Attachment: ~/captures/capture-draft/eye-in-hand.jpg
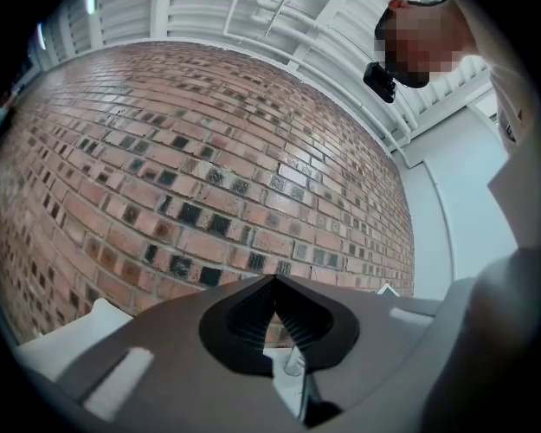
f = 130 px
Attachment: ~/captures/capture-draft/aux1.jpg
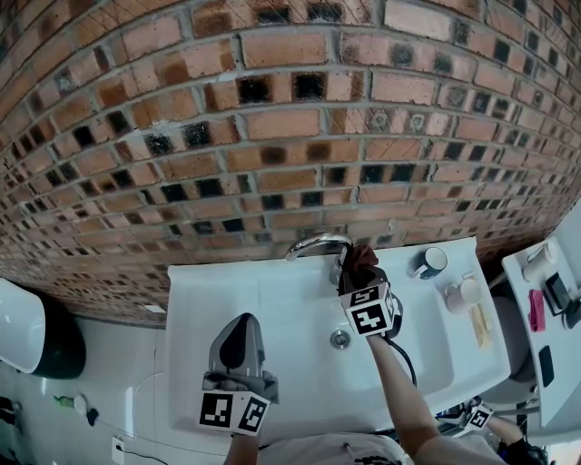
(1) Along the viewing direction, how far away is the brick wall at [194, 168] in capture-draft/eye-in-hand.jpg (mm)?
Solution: 315
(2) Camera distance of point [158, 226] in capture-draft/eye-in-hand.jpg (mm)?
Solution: 252
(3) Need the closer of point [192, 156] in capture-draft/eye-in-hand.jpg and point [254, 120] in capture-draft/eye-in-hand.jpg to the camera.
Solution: point [192, 156] in capture-draft/eye-in-hand.jpg
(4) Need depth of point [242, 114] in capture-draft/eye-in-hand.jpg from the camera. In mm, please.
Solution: 424
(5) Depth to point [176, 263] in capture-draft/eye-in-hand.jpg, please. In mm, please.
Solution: 250
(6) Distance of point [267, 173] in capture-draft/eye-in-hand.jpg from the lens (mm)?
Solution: 398
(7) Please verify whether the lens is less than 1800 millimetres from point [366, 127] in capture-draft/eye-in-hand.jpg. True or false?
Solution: true
